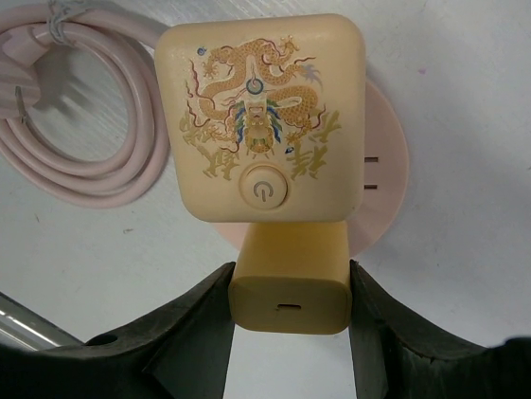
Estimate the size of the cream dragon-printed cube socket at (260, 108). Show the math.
Real size ≈ 5.4 cm
Edge pixels: (260, 19), (260, 221)
Size in the image = 221 - 19 = 202 px
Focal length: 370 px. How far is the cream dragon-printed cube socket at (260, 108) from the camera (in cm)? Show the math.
Distance = focal length * real size / size in the image = 370 * 5.4 / 202 = 9.9 cm
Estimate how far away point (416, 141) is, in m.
0.18
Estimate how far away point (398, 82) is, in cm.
17.3
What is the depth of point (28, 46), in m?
0.16
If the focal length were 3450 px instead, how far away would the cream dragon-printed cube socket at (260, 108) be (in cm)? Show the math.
Distance = focal length * real size / size in the image = 3450 * 5.4 / 202 = 92.2 cm
